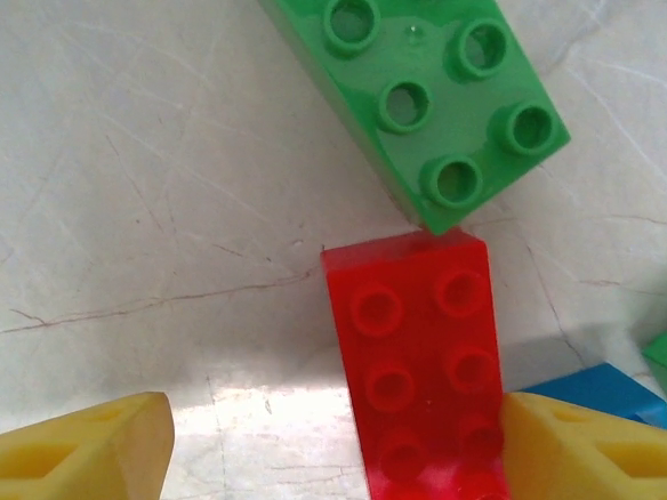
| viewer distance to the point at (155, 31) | 9 centimetres |
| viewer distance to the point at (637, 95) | 10 centimetres |
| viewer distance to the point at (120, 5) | 9 centimetres |
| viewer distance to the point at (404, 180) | 8 centimetres |
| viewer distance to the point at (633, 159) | 10 centimetres |
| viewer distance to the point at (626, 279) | 11 centimetres |
